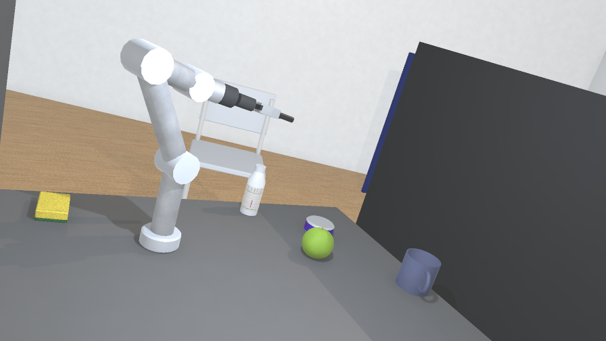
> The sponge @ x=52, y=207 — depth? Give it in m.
1.1 m
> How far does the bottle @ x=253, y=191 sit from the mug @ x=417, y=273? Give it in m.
0.5 m
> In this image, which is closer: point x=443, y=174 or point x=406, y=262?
point x=406, y=262
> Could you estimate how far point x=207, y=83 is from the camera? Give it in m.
1.1 m
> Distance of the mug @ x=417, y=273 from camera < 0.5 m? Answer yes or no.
no
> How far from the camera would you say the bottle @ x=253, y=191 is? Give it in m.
1.4 m
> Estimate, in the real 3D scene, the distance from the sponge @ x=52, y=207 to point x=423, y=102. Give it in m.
1.1 m
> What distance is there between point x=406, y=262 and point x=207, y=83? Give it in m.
0.7 m
